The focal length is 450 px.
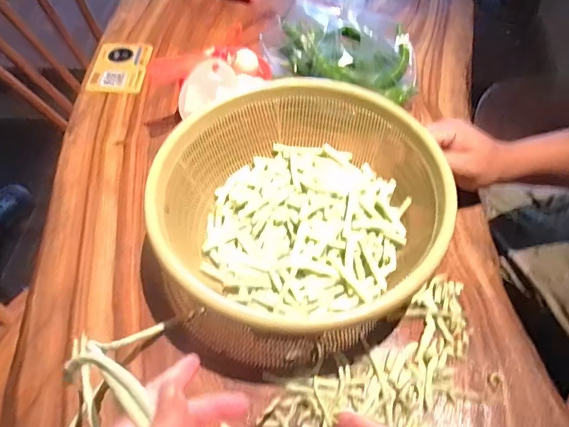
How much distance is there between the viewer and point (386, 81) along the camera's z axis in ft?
2.206

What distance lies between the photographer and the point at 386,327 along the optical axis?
0.509m

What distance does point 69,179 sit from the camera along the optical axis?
64.1 centimetres

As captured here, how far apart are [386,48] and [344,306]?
42.5 cm

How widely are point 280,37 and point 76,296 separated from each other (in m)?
0.466

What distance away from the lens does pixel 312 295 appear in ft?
1.614

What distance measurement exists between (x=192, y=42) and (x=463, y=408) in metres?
0.728

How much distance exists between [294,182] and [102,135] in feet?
1.057

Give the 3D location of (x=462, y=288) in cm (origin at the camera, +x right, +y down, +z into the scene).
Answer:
(21.1, 8.9, 53.2)

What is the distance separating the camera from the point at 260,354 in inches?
19.64

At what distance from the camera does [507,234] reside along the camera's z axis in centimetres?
75.6

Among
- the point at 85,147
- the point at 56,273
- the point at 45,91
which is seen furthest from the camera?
the point at 45,91

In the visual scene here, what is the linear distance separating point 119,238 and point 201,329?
0.171 meters

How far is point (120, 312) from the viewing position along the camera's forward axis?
527 millimetres

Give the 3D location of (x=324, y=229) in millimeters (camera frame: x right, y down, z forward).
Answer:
(46, 18, 521)

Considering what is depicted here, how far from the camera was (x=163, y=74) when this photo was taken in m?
0.765

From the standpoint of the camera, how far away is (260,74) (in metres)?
0.690

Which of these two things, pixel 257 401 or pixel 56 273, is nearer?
pixel 257 401

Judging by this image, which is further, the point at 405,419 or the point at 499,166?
the point at 499,166

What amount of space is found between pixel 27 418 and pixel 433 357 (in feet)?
1.390

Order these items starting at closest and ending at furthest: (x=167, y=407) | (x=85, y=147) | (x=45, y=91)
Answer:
(x=167, y=407) < (x=85, y=147) < (x=45, y=91)

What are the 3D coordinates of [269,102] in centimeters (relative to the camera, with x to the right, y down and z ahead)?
(-1.9, -14.3, 58.6)
